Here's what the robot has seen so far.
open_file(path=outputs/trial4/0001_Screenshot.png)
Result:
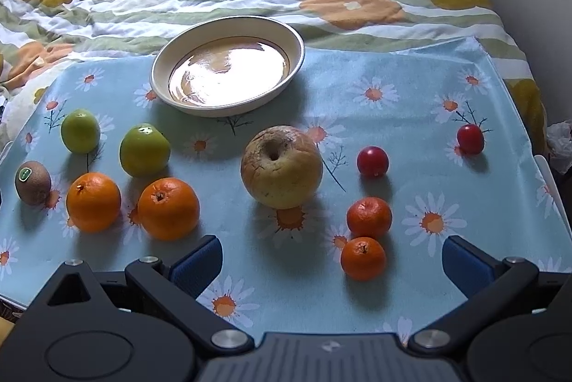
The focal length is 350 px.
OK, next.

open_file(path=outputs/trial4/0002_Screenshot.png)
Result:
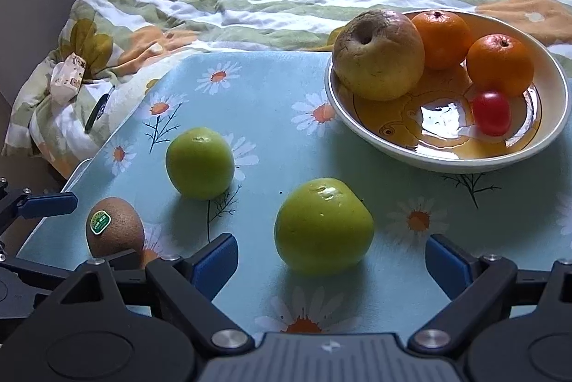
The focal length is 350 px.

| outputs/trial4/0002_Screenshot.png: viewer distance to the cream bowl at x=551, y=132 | 0.197 meters |
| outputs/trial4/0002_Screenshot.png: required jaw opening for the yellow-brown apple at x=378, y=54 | 0.069 meters |
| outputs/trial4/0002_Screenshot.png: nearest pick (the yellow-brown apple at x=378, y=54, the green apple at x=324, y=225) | The green apple |
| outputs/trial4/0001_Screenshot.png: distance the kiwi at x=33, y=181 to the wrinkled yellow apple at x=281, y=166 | 0.297 meters |
